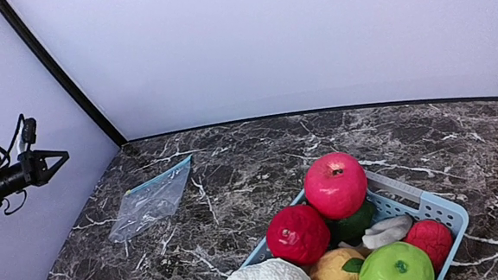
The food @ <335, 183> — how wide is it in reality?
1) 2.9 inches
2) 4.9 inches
1
